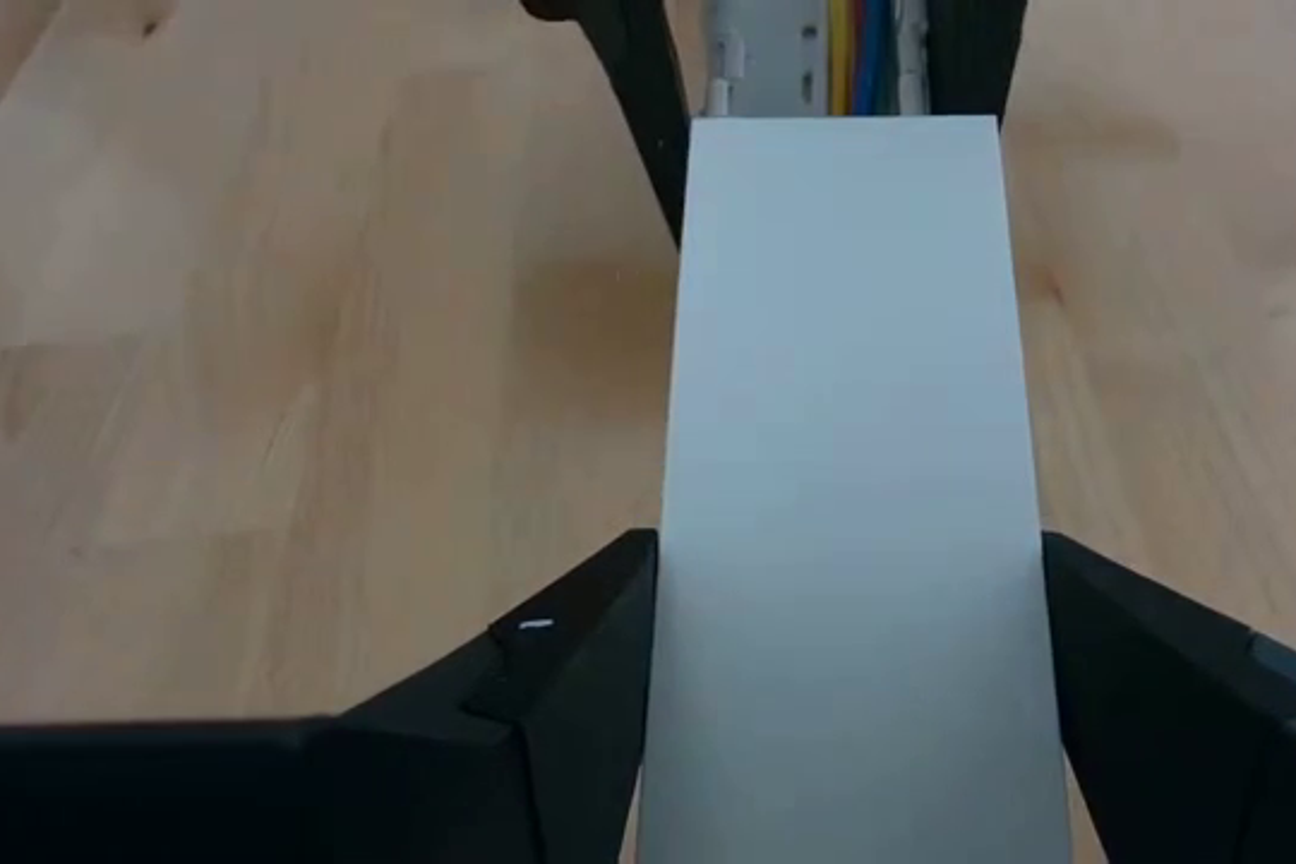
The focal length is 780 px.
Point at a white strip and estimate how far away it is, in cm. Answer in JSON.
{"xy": [855, 735], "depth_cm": 9.2}
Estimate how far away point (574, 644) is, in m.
0.07
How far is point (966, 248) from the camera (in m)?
0.12
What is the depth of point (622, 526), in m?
0.16
